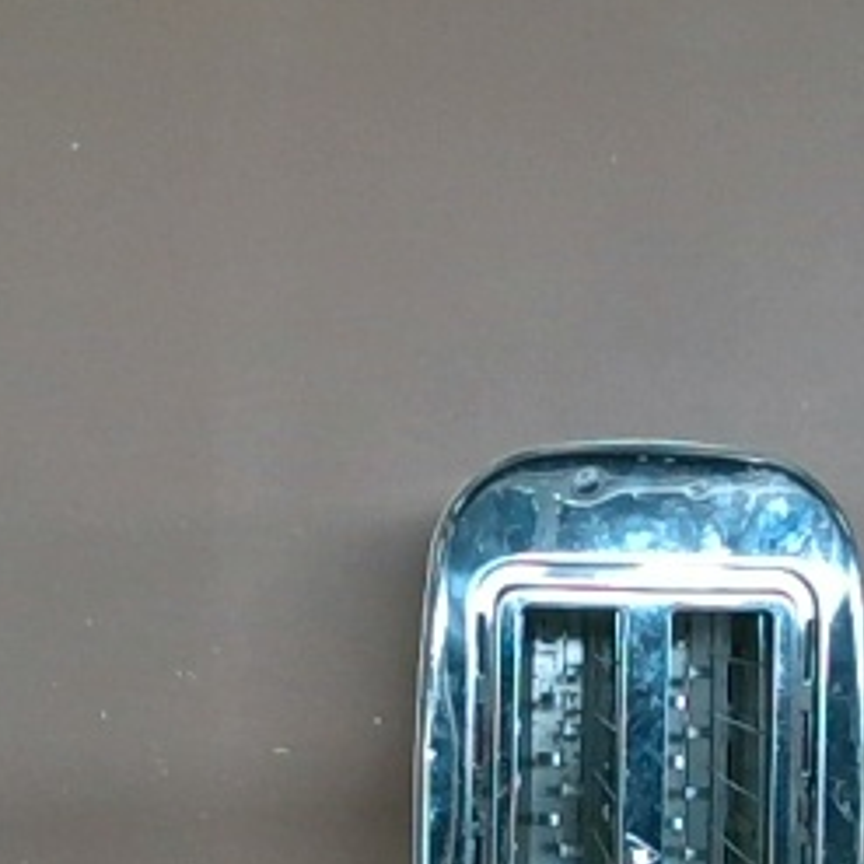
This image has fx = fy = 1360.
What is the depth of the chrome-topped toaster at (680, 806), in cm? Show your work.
Real span ≈ 15.5 cm
Endpoints: (418, 806), (862, 806)
Span in pixels = 862 − 418 = 444 px
Depth = focal length × real span / span in pixels = 1360 × 15.5 / 444 = 47.5 cm
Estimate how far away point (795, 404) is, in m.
0.649
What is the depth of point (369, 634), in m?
0.647
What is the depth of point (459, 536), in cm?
46.9
